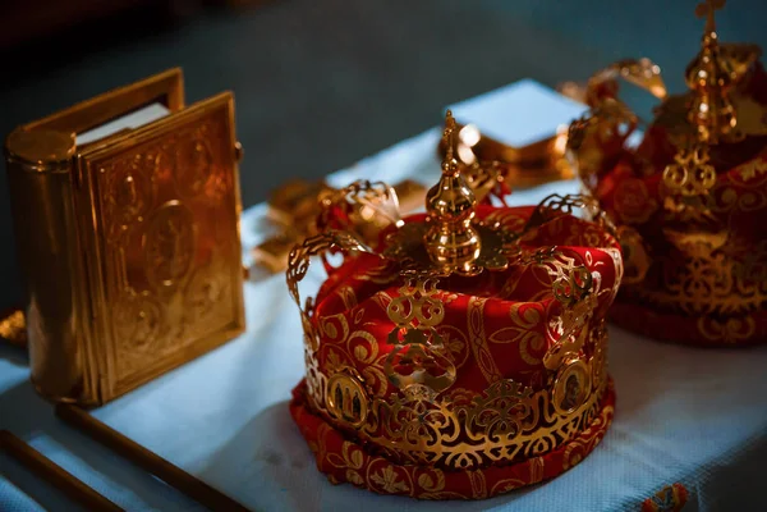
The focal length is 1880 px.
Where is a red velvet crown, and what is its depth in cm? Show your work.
Pixel: (457, 346)
Opposite edges: (306, 438), (618, 246)
Size in pixels = √((618 − 306)² + (438 − 246)²) = 366 px
Actual size ≈ 23.5 cm
Distance from the camera = focal length × actual size / size in pixels = 1880 × 23.5 / 366 = 120.7 cm
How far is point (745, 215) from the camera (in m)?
1.322
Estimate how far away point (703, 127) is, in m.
1.367
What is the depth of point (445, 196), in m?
1.226
